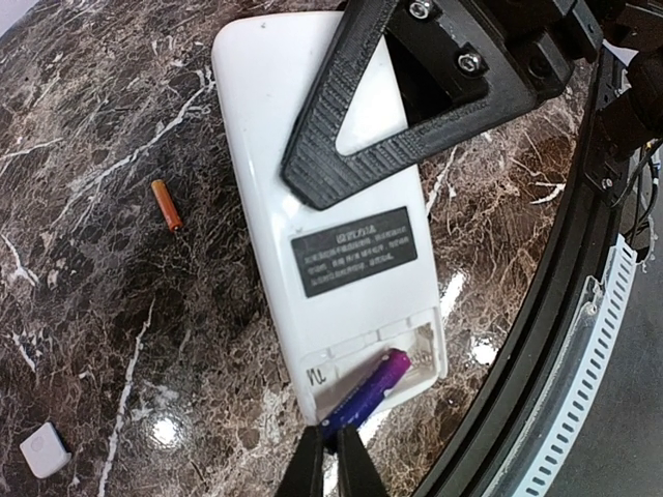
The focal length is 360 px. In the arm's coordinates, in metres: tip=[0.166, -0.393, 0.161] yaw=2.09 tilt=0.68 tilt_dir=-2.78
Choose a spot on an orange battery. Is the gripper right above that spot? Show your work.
Orange battery: at (169, 211)
Spot straight below the gripper: (302, 381)
Gap right in the picture ≈ -0.100 m
Gap up in the picture ≈ 0.119 m
Picture right, in the arm's axes = (cos(yaw), sin(yaw)) = (cos(2.09), sin(2.09)) = (-0.496, 0.868)
Picture up, in the arm's axes = (-sin(yaw), cos(yaw)) = (-0.868, -0.496)
Move = gap right × picture right + gap up × picture up = -0.100 × (-0.496, 0.868) + 0.119 × (-0.868, -0.496) = (-0.054, -0.146) m
Goal = tip + move = (0.166, -0.393) + (-0.054, -0.146) = (0.112, -0.539) m
Distance to move = √((-0.054)² + (-0.146)²) = 0.156 m
Lined up (within 0.02 m)? 0.156 ≥ 0.02, so no
